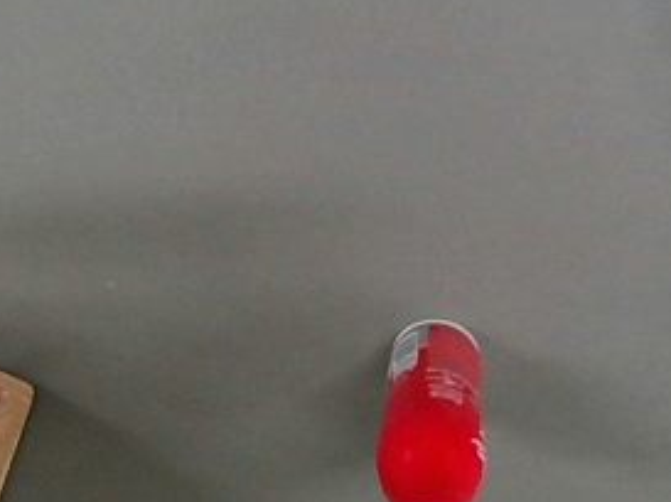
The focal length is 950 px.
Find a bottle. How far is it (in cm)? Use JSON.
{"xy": [433, 441], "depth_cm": 42.3}
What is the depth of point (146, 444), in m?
0.565
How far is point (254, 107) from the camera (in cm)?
50.1
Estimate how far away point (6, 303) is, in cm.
54.0
